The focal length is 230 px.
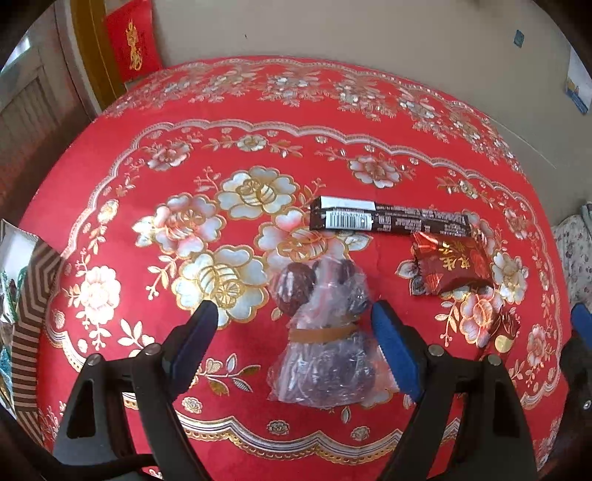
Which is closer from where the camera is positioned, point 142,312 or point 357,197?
point 142,312

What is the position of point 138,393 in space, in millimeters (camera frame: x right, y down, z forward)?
(-47, 46, 46)

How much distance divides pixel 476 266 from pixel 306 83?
325 millimetres

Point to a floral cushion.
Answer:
[577, 255]

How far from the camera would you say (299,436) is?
95 mm

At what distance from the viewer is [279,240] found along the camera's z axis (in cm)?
15.4

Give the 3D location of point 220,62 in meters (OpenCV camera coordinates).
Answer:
(-0.156, -0.389, 0.352)

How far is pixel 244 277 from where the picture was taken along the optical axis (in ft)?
0.459

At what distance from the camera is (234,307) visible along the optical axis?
130 mm

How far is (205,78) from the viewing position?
30.0 cm

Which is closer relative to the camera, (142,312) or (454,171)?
(142,312)

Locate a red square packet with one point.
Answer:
[450, 265]

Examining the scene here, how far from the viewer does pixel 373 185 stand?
0.182m

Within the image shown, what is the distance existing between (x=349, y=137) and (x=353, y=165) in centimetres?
4.5

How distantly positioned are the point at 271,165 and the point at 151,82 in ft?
1.400

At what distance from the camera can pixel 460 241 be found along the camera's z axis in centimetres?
13.6

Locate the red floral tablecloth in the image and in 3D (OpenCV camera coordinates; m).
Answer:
(259, 111), at (-0.040, -0.157, 0.234)

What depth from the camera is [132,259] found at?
140mm

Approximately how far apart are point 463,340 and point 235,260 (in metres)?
0.174

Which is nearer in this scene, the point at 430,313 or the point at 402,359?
the point at 402,359

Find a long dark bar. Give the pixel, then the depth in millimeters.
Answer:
(392, 221), 153 millimeters
